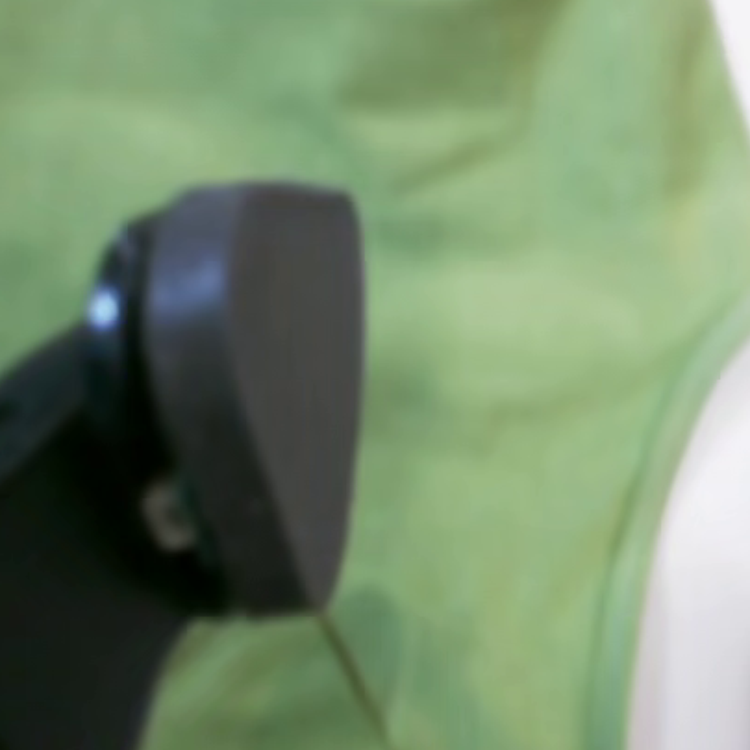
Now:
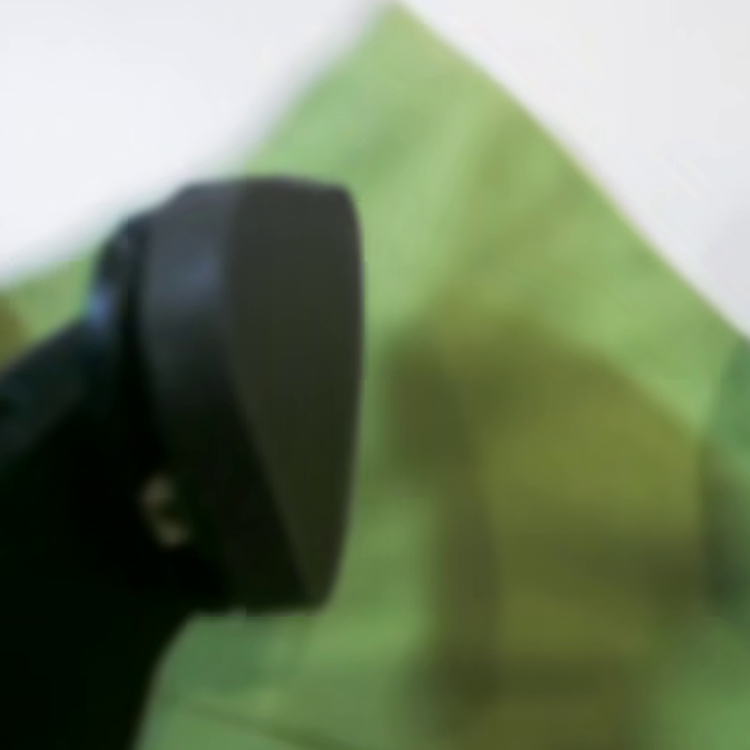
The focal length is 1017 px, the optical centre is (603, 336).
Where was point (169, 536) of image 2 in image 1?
on the gripper
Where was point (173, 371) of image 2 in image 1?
on the gripper
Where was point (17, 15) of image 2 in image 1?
out of view
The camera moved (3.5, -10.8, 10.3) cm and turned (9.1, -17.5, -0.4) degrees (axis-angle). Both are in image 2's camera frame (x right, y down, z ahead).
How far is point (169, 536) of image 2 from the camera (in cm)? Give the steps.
Same point in image 1: it moves with the camera, so can't triangulate
Depth by eye ≈ 8.1 cm
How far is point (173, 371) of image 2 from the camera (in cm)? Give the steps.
Same point in image 1: it moves with the camera, so can't triangulate
Depth by eye ≈ 7.2 cm
